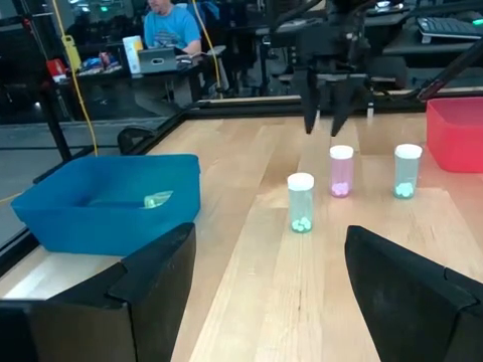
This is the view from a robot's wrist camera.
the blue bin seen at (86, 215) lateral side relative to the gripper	left
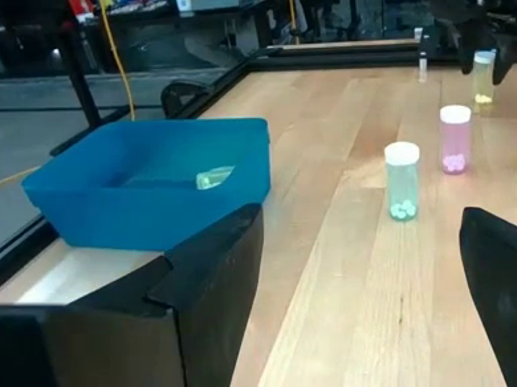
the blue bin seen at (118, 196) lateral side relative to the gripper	left
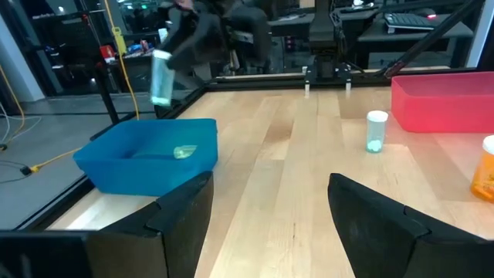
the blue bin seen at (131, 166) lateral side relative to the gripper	left
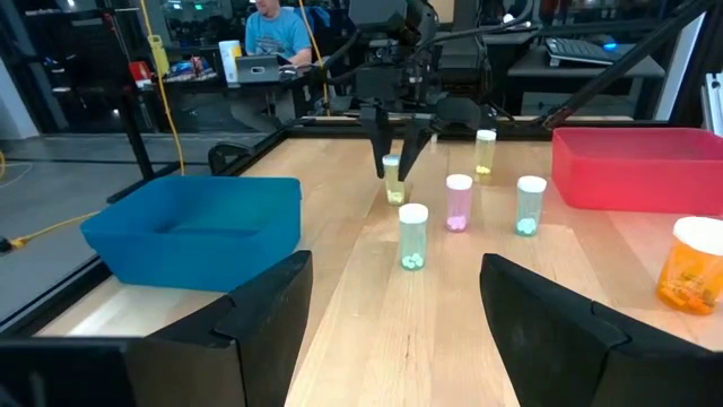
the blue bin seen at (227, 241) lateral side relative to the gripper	left
